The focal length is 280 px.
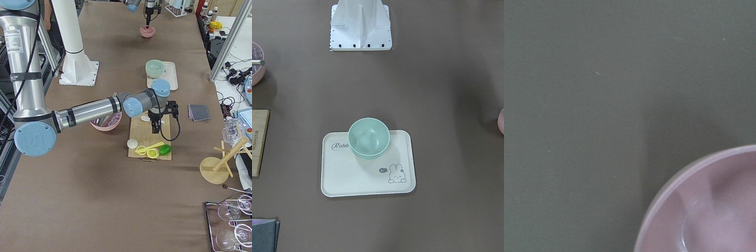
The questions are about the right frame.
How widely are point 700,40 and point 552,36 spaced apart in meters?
0.104

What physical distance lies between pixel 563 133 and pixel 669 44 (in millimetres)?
97

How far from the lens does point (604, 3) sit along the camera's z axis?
19.3cm

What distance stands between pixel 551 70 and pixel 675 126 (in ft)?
0.312

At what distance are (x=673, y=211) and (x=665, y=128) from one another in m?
0.056

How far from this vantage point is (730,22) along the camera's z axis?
0.200m

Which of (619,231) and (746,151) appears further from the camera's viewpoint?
(619,231)

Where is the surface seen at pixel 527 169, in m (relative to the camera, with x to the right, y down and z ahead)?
(-0.071, 0.030, 0.192)

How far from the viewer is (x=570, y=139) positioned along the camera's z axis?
193mm

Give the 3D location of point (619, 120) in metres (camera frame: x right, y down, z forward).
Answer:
(-0.008, -0.004, 0.196)

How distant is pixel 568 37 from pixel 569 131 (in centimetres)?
6.5

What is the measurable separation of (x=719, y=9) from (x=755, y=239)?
161 millimetres

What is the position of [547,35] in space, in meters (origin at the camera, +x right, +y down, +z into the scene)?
(-0.057, -0.062, 0.191)

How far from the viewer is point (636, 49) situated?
19.5cm

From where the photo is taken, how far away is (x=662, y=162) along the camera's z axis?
199 mm

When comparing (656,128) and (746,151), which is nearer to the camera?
(746,151)

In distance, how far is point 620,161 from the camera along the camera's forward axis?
0.644 feet

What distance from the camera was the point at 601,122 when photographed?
19.5 cm

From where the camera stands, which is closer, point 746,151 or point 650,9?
point 746,151

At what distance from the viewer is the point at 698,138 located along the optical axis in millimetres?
200

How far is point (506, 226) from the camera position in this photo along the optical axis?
191 mm
